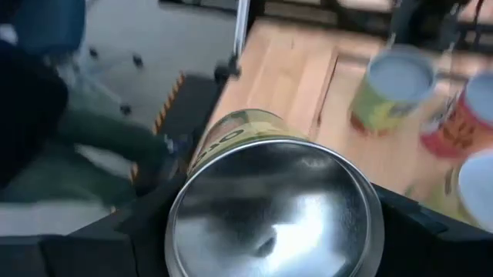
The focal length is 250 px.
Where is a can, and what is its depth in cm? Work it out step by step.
Pixel: (397, 84)
Endpoints: (367, 66), (409, 113)
Span in pixels = sqrt((409 - 367)^2 + (113 - 66)^2) = 63 px
True span ≈ 6.4 cm
Depth = focal length * true span / span in pixels = 250 * 6.4 / 63 = 25.4 cm
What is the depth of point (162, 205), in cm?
7.5
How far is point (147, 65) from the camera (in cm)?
168.6
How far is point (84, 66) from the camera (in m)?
1.752
